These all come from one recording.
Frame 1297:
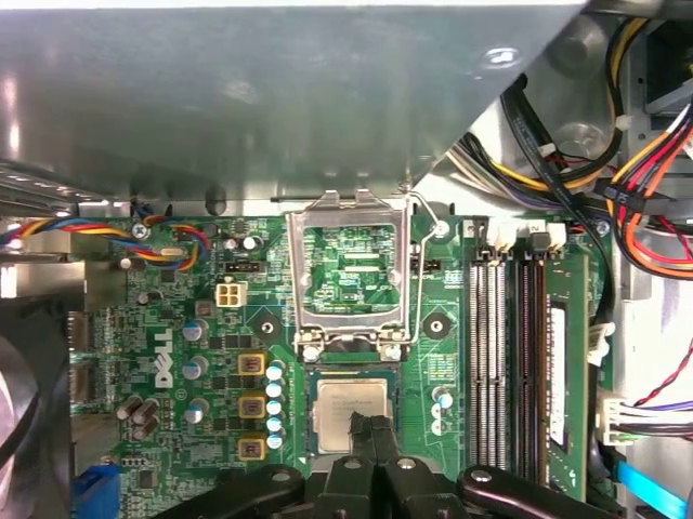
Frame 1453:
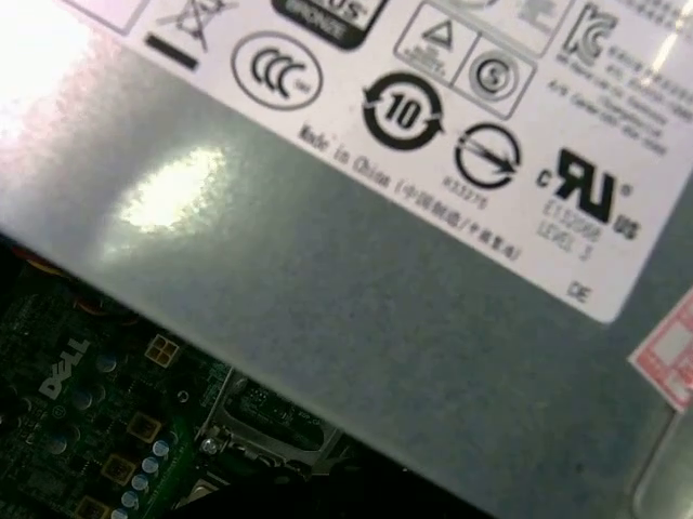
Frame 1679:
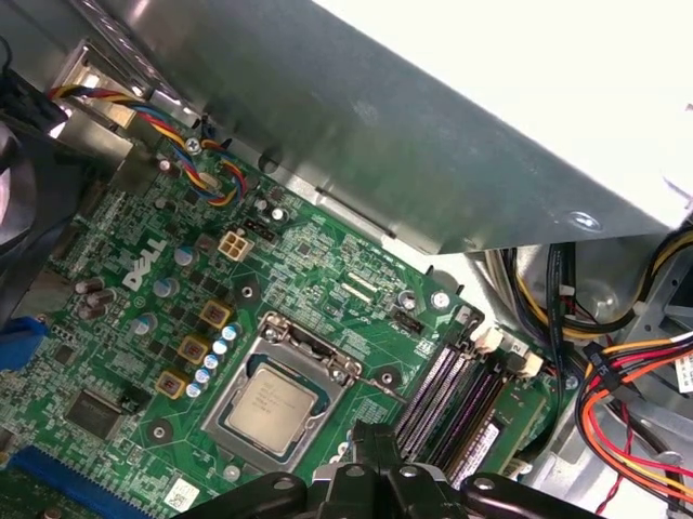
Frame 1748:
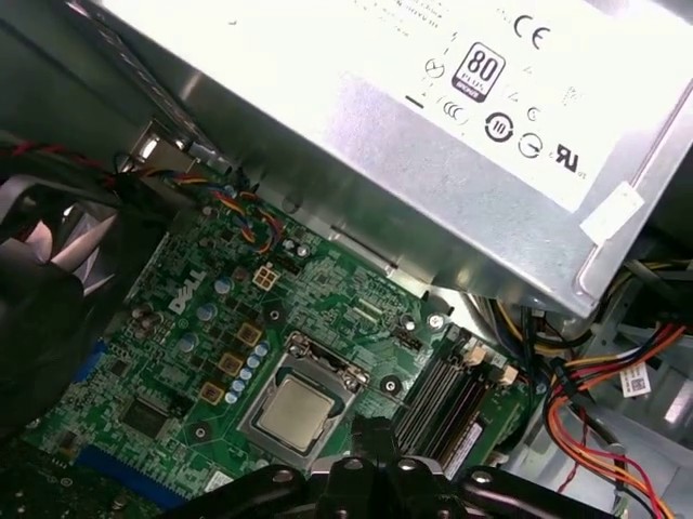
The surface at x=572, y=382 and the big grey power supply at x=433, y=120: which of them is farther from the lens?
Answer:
surface at x=572, y=382
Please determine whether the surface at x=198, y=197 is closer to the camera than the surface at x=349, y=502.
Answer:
No
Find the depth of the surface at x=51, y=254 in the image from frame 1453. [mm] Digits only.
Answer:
35
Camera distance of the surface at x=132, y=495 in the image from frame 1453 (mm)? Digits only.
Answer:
161
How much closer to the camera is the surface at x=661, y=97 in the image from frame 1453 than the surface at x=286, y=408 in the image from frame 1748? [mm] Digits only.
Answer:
190
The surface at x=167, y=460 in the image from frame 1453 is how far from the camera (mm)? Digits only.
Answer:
168
